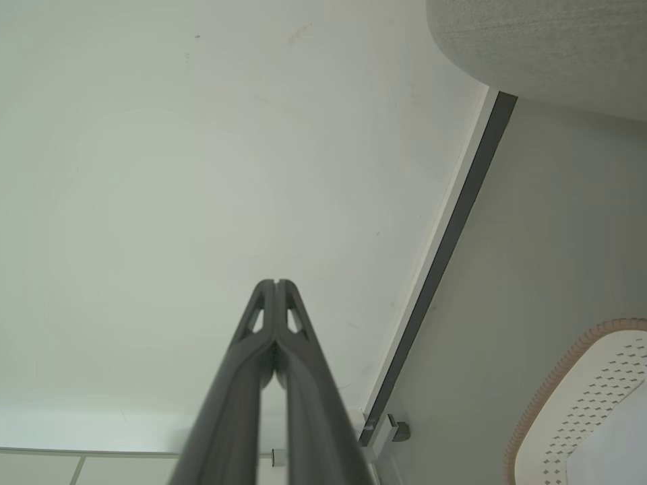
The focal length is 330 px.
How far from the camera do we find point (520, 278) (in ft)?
2.130

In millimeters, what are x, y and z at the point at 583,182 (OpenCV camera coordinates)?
(397, -91, 549)

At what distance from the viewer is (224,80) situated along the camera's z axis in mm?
577

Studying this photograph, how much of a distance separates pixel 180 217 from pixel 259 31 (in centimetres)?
37.7

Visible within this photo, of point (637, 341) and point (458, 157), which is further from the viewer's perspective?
point (458, 157)

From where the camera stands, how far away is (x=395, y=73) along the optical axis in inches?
24.85

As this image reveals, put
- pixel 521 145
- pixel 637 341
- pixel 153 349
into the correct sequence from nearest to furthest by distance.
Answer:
pixel 637 341
pixel 521 145
pixel 153 349

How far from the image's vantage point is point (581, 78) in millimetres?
245

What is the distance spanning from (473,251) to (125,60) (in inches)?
30.95

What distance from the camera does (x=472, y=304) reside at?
0.764m

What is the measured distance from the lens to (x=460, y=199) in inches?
30.22

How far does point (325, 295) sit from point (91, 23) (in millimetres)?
710

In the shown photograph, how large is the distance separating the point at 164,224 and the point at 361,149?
0.441 m

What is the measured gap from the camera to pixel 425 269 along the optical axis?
845mm

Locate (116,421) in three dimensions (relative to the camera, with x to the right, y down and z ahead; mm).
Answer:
(-668, 581, 939)

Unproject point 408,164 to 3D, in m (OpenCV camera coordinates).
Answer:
(0.171, -0.160, 0.718)

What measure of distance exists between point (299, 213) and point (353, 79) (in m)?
0.272

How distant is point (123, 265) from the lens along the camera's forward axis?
0.702 m

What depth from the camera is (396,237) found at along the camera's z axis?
799mm

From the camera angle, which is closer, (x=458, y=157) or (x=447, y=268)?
(x=458, y=157)

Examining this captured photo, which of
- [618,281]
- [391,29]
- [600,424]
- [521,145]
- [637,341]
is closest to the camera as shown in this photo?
[637,341]

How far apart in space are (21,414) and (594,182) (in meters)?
1.529

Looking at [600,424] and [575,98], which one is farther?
[600,424]
